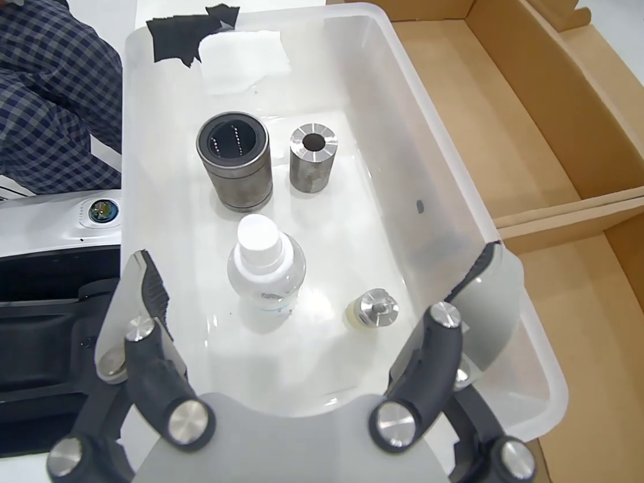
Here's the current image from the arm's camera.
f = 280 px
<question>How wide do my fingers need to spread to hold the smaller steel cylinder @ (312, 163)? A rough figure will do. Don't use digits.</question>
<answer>Four centimetres.</answer>
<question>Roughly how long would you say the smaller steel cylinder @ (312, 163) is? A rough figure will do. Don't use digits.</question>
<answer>Six centimetres.</answer>
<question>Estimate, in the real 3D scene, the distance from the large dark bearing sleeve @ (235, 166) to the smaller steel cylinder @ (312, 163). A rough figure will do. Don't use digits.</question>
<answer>Six centimetres.</answer>
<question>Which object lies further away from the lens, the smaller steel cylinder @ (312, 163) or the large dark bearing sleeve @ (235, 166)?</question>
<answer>The smaller steel cylinder.</answer>
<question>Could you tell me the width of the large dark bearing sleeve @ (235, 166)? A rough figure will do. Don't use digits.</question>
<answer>Five centimetres.</answer>
